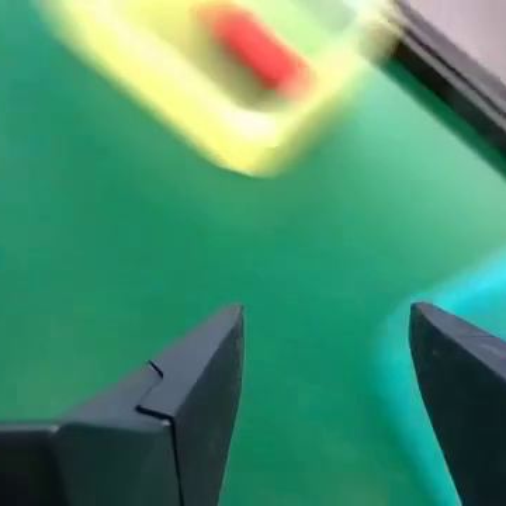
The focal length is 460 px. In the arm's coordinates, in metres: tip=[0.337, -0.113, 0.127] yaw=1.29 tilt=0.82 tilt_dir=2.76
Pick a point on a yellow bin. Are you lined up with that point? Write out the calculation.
Yellow bin: pixel (146, 41)
Where the gripper would land if lowered vertically: (287, 403)
Offset right in the picture ≈ -0.081 m
Offset up in the picture ≈ 0.170 m
Picture right, in the arm's axes = (cos(yaw), sin(yaw)) = (cos(1.29), sin(1.29)) = (0.277, 0.961)
Picture up, in the arm's axes = (-sin(yaw), cos(yaw)) = (-0.961, 0.277)
Move = offset right × picture right + offset up × picture up = -0.081 × (0.277, 0.961) + 0.170 × (-0.961, 0.277) = (-0.186, -0.031) m
Goal = tip + move = (0.337, -0.113) + (-0.186, -0.031) = (0.151, -0.144) m
Length of the move = √((-0.186)² + (-0.031)²) = 0.189 m
Lined up (within 0.02 m)? 0.189 ≥ 0.02, so no
